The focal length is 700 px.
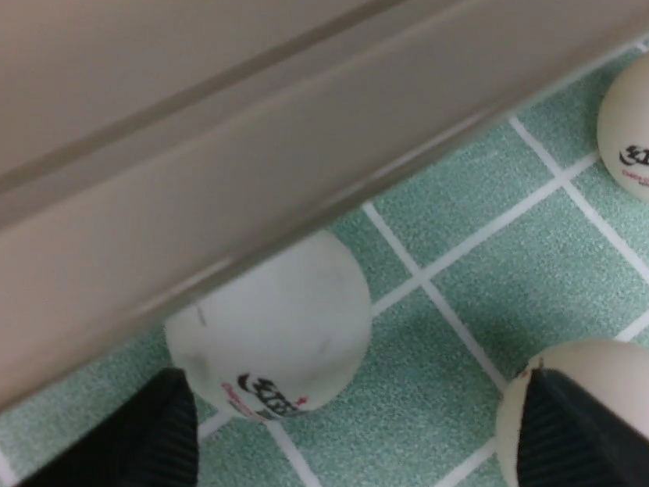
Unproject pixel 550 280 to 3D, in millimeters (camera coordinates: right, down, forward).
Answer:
(54, 9, 167)

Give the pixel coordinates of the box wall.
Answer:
(233, 187)

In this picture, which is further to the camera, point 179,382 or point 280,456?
point 280,456

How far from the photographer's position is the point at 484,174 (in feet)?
0.574

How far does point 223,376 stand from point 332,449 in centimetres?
3.5

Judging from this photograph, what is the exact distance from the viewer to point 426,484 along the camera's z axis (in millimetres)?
147

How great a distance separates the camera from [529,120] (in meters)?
0.183

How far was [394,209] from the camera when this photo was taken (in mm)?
168

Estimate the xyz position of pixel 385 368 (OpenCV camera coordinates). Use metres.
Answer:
(0.013, 0.027, 0.154)

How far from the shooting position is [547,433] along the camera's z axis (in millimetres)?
104

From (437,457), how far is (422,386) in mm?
15

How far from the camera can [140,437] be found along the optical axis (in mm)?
93

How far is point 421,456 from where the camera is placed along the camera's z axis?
149mm

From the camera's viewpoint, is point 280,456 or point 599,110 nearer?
point 280,456

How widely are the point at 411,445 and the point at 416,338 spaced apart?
2.3 centimetres

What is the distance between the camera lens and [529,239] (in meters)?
0.171

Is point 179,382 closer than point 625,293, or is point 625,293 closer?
point 179,382
